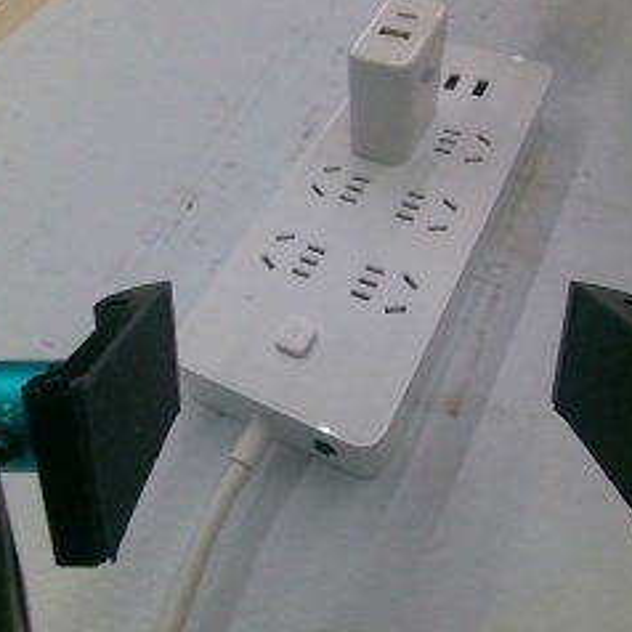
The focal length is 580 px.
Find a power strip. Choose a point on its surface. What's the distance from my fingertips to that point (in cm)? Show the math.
Where the fingertips would meet: at (368, 346), depth ≈ 11.2 cm
Power strip: at (309, 327), depth ≈ 20.3 cm
Ahead = object depth - fingertip depth = 20.3 - 11.2 = 9.1 cm
Right of the fingertips ≈ -1.2 cm
Down from the fingertips ≈ -0.1 cm
Total distance = √(ahead² + right² + down²) = √(9.1² + (-1.2)² + (-0.1)²) = 9.2 cm
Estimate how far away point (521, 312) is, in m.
0.234
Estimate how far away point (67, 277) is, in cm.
26.9
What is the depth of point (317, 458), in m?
0.204
